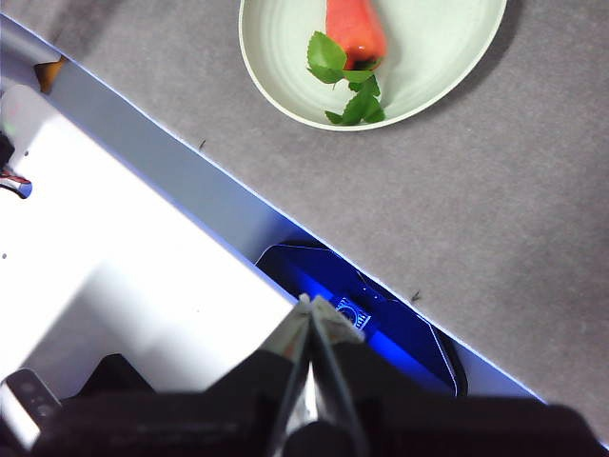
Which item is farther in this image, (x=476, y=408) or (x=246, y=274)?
(x=246, y=274)

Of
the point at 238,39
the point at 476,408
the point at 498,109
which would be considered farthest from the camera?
the point at 238,39

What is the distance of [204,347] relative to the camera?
36.7 centimetres

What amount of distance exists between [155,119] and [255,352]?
1.142 ft

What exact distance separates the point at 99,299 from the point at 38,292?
3.10 inches

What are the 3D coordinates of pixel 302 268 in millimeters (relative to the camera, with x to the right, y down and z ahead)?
(-24, 101, 1029)

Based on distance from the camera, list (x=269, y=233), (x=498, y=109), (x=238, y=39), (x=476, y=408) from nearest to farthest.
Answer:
1. (x=476, y=408)
2. (x=498, y=109)
3. (x=238, y=39)
4. (x=269, y=233)

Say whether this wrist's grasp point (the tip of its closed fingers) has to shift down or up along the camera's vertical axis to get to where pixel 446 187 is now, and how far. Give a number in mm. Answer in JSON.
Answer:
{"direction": "up", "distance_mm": 54}

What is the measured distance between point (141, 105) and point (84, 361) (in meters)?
0.248

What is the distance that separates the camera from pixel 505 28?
1.009 feet

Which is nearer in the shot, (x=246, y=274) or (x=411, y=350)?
(x=246, y=274)

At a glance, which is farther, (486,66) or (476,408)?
(486,66)

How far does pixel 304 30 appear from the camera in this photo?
35.9 cm

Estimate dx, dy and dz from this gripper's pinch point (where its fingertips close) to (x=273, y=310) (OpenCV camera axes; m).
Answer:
(-0.031, 0.041, 0.207)

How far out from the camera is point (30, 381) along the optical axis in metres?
0.382

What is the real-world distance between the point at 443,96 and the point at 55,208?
15.15 inches

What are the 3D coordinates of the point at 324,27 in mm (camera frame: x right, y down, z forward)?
(11, -164, 354)

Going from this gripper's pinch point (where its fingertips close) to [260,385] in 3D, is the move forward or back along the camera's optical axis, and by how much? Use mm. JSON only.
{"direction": "back", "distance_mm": 52}

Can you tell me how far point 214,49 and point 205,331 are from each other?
249mm

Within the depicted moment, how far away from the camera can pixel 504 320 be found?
0.282m

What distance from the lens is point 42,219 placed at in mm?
442

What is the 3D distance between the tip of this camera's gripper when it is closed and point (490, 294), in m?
0.195

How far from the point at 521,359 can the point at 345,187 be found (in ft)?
0.549

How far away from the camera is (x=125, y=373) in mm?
405

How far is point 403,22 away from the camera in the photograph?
12.99 inches

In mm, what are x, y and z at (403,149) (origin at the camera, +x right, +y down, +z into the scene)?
(68, -57, 319)

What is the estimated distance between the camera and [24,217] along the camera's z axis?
452mm
